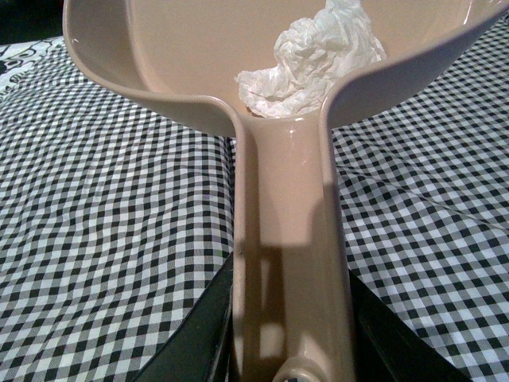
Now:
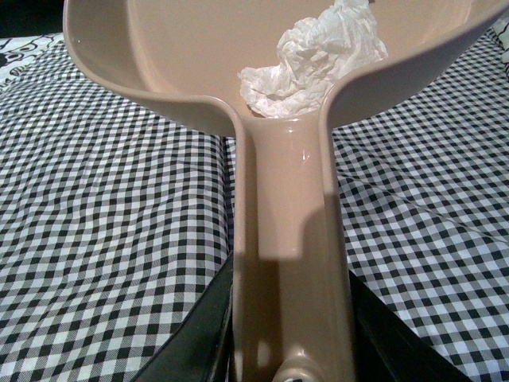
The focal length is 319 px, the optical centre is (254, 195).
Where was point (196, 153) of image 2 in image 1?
[200, 156]
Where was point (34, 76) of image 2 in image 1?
[33, 83]
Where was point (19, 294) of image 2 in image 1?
[23, 313]
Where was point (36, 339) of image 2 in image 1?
[42, 362]
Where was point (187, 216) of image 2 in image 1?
[193, 225]
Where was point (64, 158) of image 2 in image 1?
[64, 168]
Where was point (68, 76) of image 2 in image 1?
[67, 81]
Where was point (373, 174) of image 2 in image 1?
[385, 170]
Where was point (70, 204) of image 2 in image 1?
[72, 215]
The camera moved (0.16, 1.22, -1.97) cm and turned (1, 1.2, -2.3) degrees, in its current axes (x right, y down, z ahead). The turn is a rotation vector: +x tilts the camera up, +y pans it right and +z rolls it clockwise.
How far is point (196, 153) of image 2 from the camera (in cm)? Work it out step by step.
Match in image 1: (200, 156)
Lens distortion: small
With the camera's turn undone = (200, 156) rotated by (-1, -1.2, 2.3) degrees = (195, 159)
Shift in y = 159 - 153 = 6 px, too small to triangulate
Depth ~ 50.5 cm
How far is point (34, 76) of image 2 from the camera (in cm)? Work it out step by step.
Match in image 1: (33, 83)
Lens distortion: small
With the camera's turn undone = (33, 83) rotated by (-1, -1.2, 2.3) degrees = (29, 79)
Shift in x = 29 - 34 = -5 px, too small to triangulate
Depth ~ 81.9 cm
